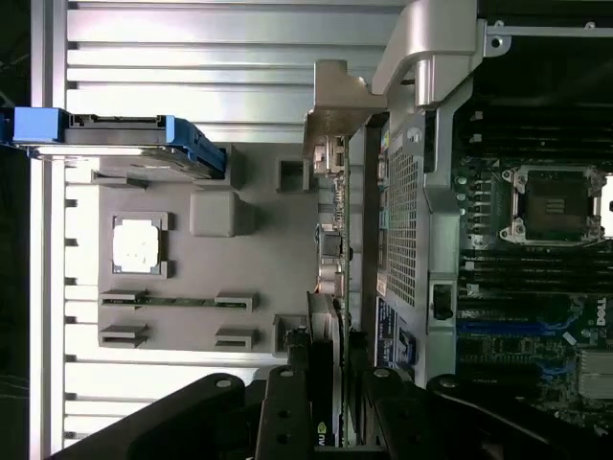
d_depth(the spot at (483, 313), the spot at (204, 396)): 10.2 inches.
